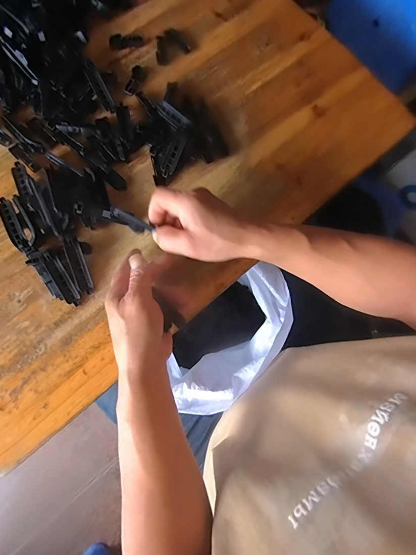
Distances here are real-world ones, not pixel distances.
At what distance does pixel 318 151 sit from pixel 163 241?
0.298m

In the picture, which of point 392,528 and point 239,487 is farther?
point 239,487

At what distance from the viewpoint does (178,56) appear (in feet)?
1.576

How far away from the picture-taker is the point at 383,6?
66.8 cm

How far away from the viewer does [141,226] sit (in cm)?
35.3

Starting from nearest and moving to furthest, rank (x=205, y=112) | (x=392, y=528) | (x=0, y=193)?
(x=392, y=528) → (x=0, y=193) → (x=205, y=112)

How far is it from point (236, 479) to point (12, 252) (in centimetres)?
37.7

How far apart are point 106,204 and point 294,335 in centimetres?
40.8

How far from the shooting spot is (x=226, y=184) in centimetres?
43.1

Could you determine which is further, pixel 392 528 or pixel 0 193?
pixel 0 193

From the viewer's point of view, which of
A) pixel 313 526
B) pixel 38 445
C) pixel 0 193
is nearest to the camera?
pixel 313 526

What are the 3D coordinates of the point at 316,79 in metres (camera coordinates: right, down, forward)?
(0.170, -0.310, 0.468)

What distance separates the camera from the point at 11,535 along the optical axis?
98.9 cm

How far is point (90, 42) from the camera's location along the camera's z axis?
1.491 ft

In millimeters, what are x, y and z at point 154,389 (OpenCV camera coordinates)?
(-54, 112, 298)

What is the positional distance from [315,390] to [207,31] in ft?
1.869

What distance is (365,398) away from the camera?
0.258m

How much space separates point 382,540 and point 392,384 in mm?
115

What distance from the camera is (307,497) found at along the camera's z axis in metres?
0.221

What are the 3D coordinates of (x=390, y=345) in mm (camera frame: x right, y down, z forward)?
(175, 66, 288)

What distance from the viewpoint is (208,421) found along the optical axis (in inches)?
19.81

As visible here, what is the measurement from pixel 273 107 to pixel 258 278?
27.2 cm

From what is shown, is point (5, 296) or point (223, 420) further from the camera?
point (223, 420)
